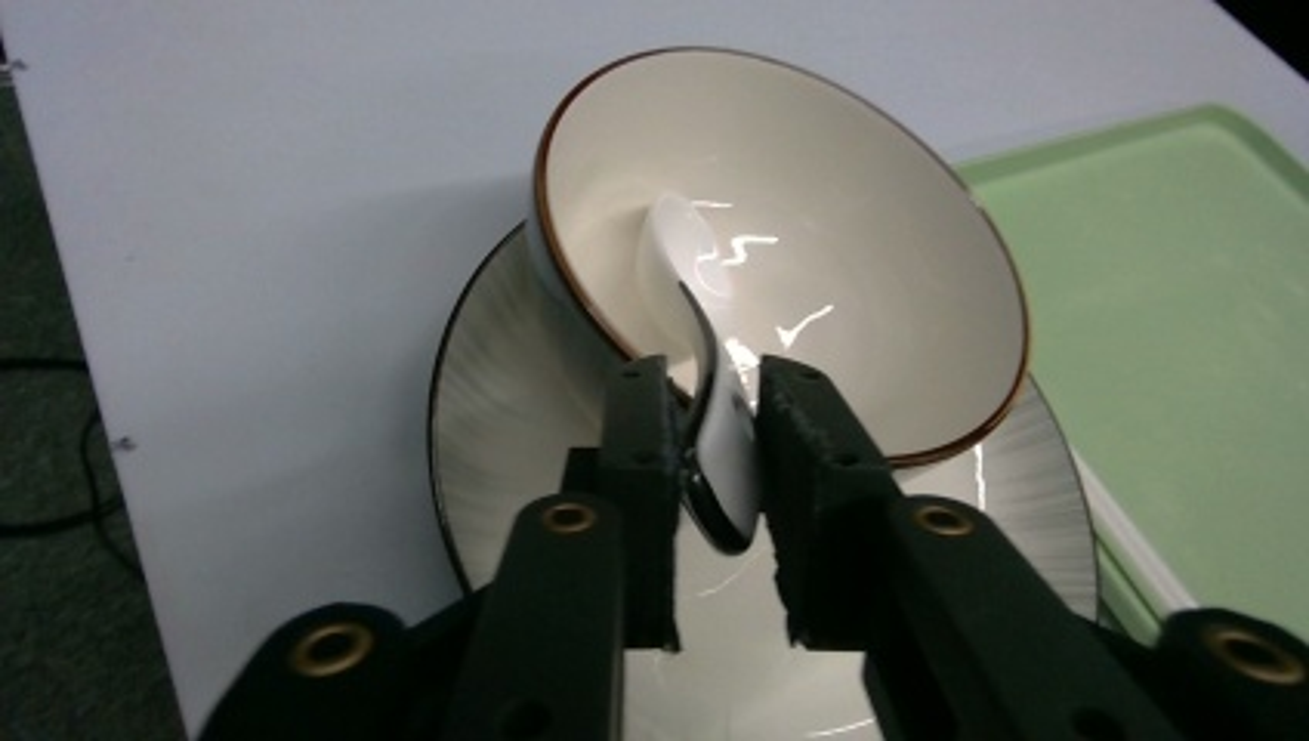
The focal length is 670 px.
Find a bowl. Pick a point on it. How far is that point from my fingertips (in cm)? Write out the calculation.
Where the fingertips would meet: pixel (711, 415), depth ≈ 11.4 cm
Bowl: pixel (859, 254), depth ≈ 18.8 cm
Ahead = object depth - fingertip depth = 18.8 - 11.4 = 7.4 cm
Right of the fingertips ≈ 4.8 cm
Down from the fingertips ≈ -4.0 cm
Total distance = √(ahead² + right² + down²) = √(7.4² + 4.8² + (-4.0)²) = 9.7 cm
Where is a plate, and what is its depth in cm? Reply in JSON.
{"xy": [742, 686], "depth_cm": 16.1}
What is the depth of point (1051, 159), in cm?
33.4
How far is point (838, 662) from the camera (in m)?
0.17
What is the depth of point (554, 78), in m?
0.26
